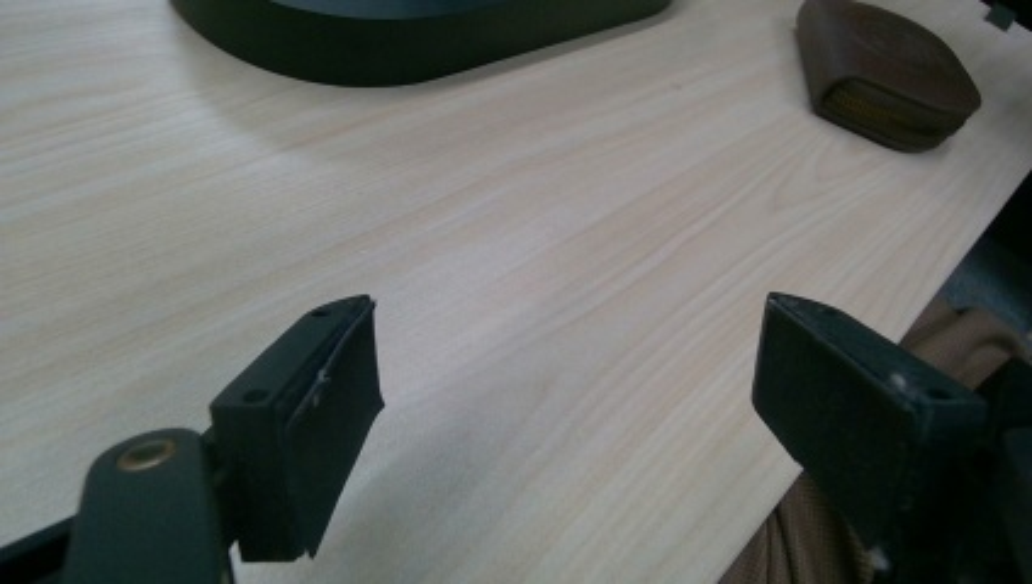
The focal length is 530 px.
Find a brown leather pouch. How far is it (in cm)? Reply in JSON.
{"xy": [889, 83], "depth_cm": 26.1}
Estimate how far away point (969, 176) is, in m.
0.28
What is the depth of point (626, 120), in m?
0.24
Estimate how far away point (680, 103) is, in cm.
25.6
